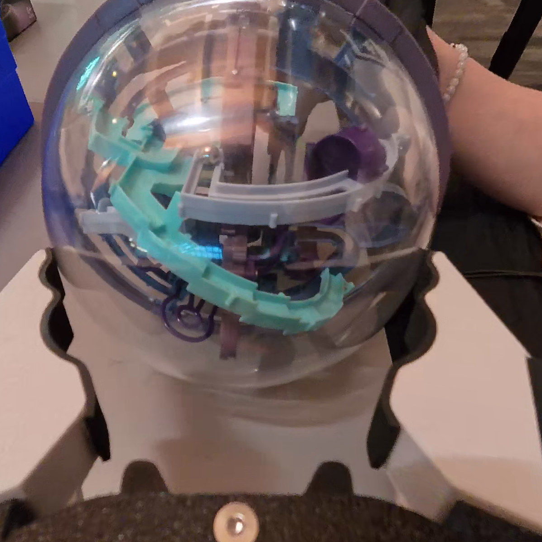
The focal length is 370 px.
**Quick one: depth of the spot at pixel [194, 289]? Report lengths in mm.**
Depth: 104 mm.

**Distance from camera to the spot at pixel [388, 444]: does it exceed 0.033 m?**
yes

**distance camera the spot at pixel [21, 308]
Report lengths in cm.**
I'd say 8.9 cm.

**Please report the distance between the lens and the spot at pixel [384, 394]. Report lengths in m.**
About 0.076 m from the camera.

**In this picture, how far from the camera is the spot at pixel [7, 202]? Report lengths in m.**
The camera is 0.284 m from the spot at pixel [7, 202].

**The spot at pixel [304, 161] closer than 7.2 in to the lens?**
yes

